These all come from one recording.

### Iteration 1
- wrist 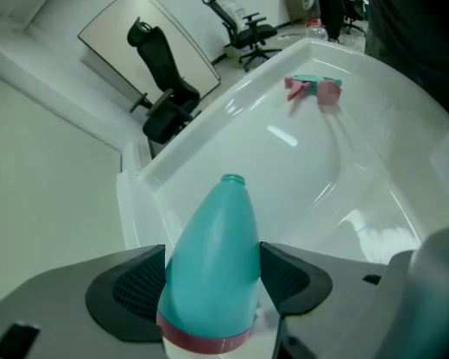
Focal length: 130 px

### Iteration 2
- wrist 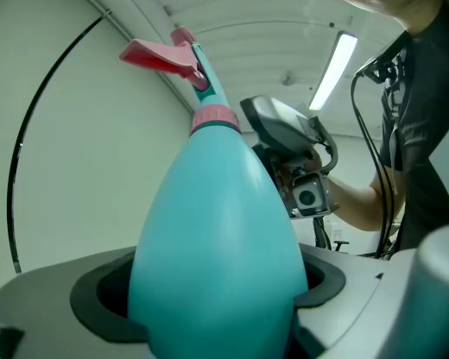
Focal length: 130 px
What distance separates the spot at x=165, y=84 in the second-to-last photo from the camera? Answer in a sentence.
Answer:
The distance between the lens and the spot at x=165, y=84 in the second-to-last photo is 0.943 metres.
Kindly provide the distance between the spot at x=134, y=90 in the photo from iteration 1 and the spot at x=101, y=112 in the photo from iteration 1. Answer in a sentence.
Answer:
The direct distance between the spot at x=134, y=90 in the photo from iteration 1 and the spot at x=101, y=112 in the photo from iteration 1 works out to 0.962 metres.
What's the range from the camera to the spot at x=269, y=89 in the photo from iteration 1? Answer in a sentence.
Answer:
The spot at x=269, y=89 in the photo from iteration 1 lies at roughly 0.204 metres from the camera.
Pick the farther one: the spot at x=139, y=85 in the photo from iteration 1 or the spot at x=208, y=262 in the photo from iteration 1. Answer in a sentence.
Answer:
Depth comparison of the spot at x=139, y=85 in the photo from iteration 1 and the spot at x=208, y=262 in the photo from iteration 1: the farther is the spot at x=139, y=85 in the photo from iteration 1.
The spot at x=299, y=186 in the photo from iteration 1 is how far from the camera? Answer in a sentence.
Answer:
The camera is separated from the spot at x=299, y=186 in the photo from iteration 1 by 0.158 metres.
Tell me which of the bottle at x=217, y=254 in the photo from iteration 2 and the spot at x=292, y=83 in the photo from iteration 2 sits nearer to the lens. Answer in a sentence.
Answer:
Of the bottle at x=217, y=254 in the photo from iteration 2 and the spot at x=292, y=83 in the photo from iteration 2, the camera is closer to the bottle at x=217, y=254 in the photo from iteration 2.
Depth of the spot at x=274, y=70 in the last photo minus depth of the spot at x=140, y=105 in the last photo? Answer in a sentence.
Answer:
The spot at x=274, y=70 in the last photo is farther from the camera than the spot at x=140, y=105 in the last photo by 0.421 metres.
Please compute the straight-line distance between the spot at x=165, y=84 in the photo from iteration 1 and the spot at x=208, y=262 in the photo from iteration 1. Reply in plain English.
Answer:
Straight-line distance, the spot at x=165, y=84 in the photo from iteration 1 to the spot at x=208, y=262 in the photo from iteration 1: 1.353 metres.
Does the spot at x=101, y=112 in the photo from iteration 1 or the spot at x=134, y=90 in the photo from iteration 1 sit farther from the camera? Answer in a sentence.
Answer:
Between the spot at x=101, y=112 in the photo from iteration 1 and the spot at x=134, y=90 in the photo from iteration 1, the greater distance from the camera belongs to the spot at x=134, y=90 in the photo from iteration 1.
